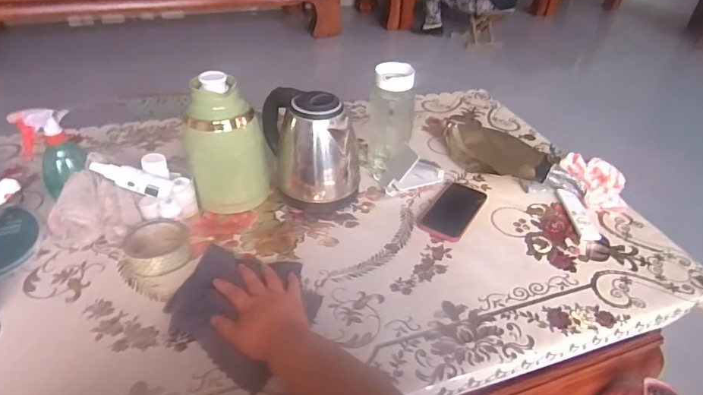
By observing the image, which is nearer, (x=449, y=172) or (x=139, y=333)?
(x=139, y=333)

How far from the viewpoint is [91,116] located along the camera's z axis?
206.0 cm

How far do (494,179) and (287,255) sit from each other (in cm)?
47.4

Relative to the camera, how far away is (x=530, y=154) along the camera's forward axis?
853 mm

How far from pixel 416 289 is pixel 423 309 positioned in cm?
3.9

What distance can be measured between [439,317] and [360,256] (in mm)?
165

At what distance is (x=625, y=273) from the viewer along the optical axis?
0.728 m

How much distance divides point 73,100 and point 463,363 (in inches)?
88.27

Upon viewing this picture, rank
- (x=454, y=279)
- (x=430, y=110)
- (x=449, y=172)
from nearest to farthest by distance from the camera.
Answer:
(x=454, y=279) → (x=449, y=172) → (x=430, y=110)

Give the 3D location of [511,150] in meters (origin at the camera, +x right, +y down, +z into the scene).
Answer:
(0.326, -0.095, 0.880)

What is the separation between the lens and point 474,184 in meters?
0.919

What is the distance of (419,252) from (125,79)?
2054mm

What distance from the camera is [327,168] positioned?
80.2 centimetres

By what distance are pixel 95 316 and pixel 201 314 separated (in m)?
0.146

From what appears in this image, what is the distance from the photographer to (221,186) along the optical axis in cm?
78.6

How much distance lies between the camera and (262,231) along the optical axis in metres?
0.766

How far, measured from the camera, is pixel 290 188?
820 millimetres

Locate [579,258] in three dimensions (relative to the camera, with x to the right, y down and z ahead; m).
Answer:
(0.406, 0.109, 0.758)

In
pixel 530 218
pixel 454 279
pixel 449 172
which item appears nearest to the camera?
pixel 454 279

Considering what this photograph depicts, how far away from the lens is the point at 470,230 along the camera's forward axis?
31.14 inches

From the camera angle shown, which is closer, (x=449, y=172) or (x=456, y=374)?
(x=456, y=374)

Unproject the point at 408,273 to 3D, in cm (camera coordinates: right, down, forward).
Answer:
(9.2, 12.3, 70.1)

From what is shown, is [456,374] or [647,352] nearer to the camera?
[456,374]
